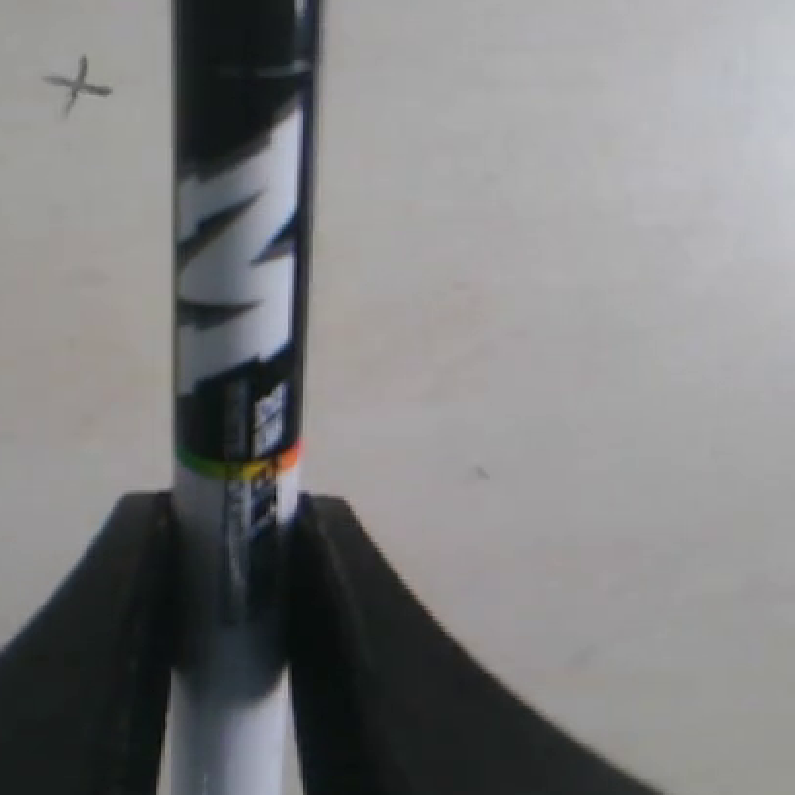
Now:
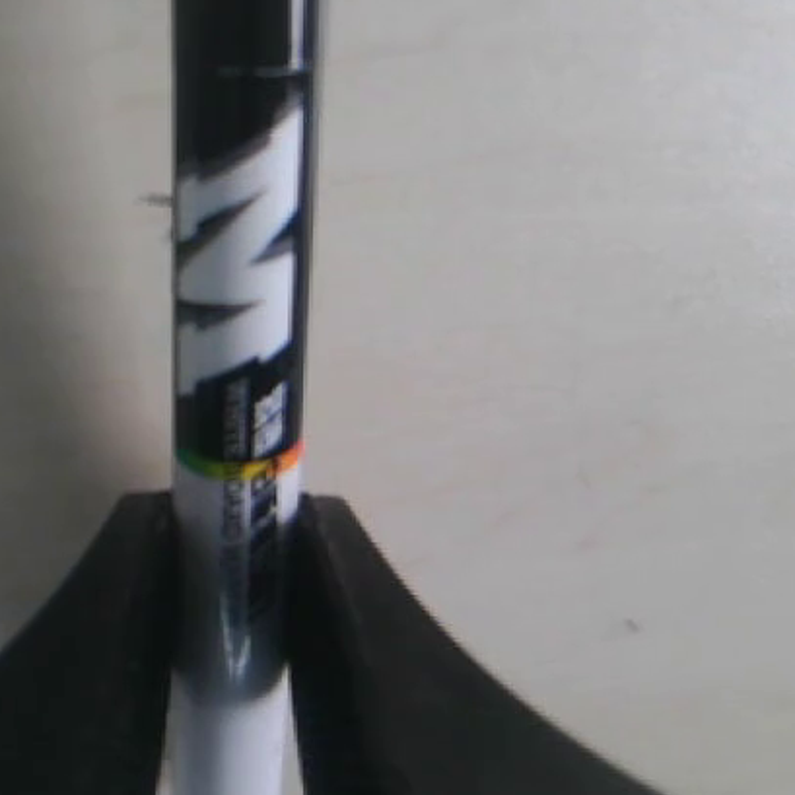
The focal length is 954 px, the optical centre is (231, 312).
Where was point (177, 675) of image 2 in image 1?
moved
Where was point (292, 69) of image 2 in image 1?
moved
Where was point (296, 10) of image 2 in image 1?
moved
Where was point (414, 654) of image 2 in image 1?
on the gripper
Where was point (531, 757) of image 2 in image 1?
on the gripper
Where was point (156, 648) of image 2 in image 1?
on the gripper
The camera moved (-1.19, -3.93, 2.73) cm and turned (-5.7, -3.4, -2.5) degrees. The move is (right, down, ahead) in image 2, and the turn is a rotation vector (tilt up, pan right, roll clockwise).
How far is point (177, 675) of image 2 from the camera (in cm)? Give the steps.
In image 1: it moved, so can't triangulate
Estimated depth ≈ 11.0 cm
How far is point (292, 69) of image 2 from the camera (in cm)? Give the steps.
In image 1: it moved, so can't triangulate
Estimated depth ≈ 8.1 cm
